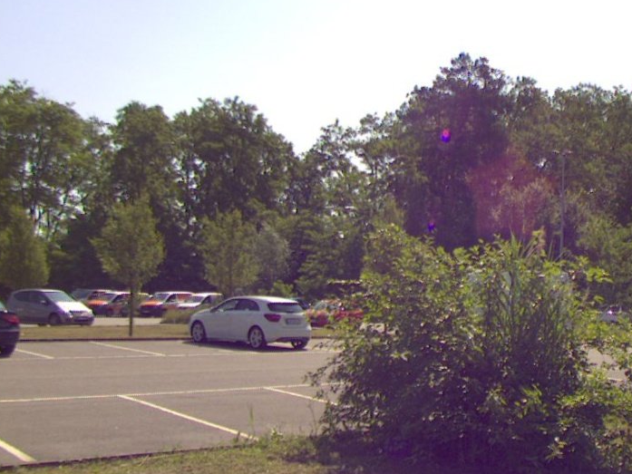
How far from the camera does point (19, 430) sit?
1097cm

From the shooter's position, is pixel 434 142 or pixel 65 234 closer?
pixel 434 142

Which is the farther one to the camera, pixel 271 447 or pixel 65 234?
pixel 65 234

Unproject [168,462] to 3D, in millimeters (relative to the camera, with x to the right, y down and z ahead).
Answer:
(-1476, 2199, 9152)

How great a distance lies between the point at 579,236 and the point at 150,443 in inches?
2212

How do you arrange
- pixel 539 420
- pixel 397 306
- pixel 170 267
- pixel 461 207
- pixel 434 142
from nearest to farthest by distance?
pixel 539 420, pixel 397 306, pixel 461 207, pixel 434 142, pixel 170 267

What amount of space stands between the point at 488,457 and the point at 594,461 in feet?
4.55

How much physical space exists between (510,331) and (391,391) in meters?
1.58

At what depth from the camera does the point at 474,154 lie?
222 ft

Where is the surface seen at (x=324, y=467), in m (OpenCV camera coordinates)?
(0.09, 2.26, 9.06)

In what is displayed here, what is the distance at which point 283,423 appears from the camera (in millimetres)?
12019

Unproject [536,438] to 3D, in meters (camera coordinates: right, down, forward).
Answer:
(2.42, 2.12, 9.58)

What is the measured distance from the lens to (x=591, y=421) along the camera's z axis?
980 cm

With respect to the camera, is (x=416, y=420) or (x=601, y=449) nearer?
(x=416, y=420)

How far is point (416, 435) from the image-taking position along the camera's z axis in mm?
11098

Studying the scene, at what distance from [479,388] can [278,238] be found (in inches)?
2729

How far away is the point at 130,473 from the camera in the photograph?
8.46 meters

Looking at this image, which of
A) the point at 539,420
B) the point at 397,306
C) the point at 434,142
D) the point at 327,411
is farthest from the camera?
the point at 434,142

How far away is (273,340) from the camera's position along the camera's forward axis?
25463 mm

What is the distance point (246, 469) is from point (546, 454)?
10.8 ft

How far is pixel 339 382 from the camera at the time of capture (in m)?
11.1

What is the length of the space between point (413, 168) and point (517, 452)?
67.3 m

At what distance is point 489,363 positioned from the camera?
10538 millimetres
